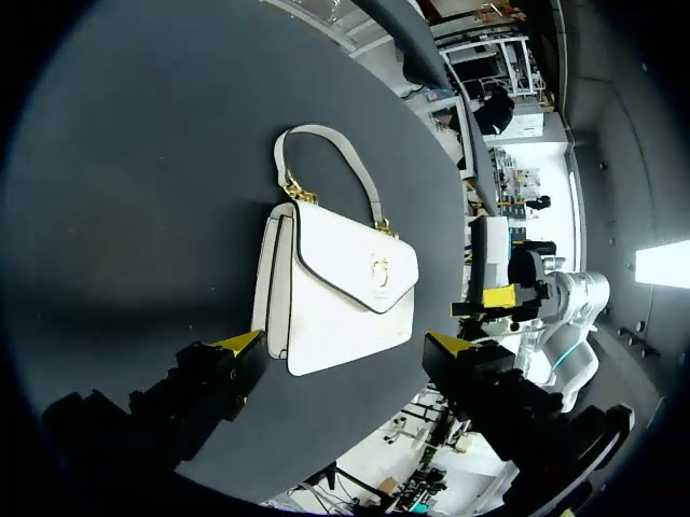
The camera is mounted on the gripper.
### Now find how far pixel column 323, row 161 is from pixel column 395, row 446. (Unit: mm) No need to be exact.
About 3250 millimeters.

### From where the camera stands, is pixel column 515, row 123 or pixel column 494, row 237 closer?
Pixel column 494, row 237, by the look of it.

### How much farther from the camera is pixel column 395, row 446 than pixel column 323, row 161 (mm)? No need to be exact.
I'd say 1883 millimeters.

